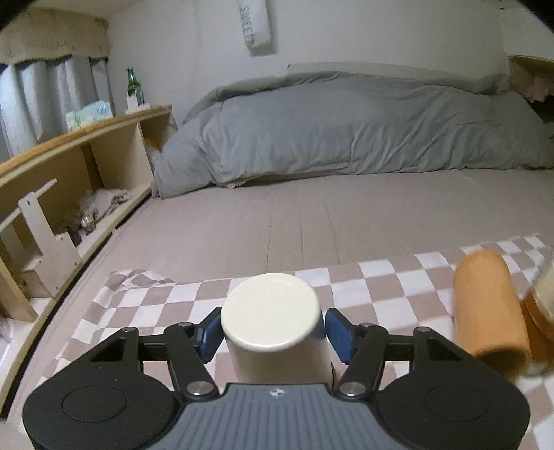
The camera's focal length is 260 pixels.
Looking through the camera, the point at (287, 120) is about 768 millimeters away.
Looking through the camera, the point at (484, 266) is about 183 millimeters away.
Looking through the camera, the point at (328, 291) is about 283 millimeters away.
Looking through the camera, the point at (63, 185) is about 643 millimeters away.
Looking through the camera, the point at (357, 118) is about 759 millimeters away.
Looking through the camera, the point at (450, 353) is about 72 millimeters away.
